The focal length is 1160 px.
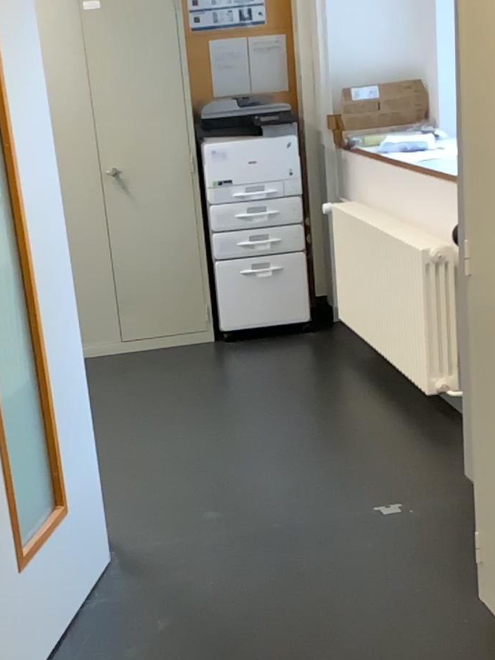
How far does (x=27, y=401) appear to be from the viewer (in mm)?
2965

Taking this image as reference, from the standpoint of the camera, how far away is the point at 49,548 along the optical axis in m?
3.09

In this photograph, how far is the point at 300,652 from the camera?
2.96 metres

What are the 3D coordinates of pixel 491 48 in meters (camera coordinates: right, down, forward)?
(0.54, -0.63, 2.62)

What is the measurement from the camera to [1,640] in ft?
8.94

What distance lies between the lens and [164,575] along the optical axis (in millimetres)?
3477

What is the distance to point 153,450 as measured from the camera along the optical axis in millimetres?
4580

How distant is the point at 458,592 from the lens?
3216 millimetres

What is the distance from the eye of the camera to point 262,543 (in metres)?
3.65

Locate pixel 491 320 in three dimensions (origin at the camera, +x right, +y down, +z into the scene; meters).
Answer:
(0.60, -0.02, 2.88)

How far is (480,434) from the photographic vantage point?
3060 millimetres
